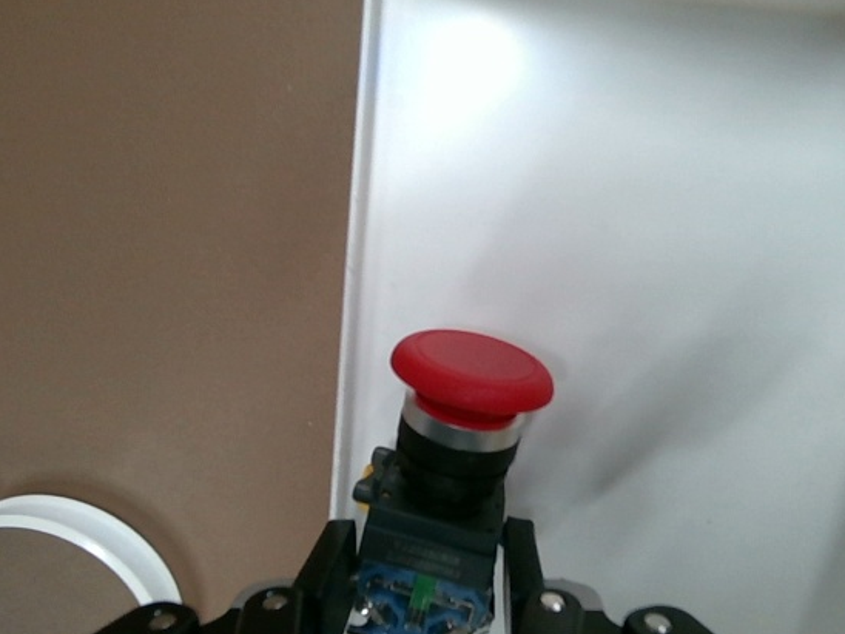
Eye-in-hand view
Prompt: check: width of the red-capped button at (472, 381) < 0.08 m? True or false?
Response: True.

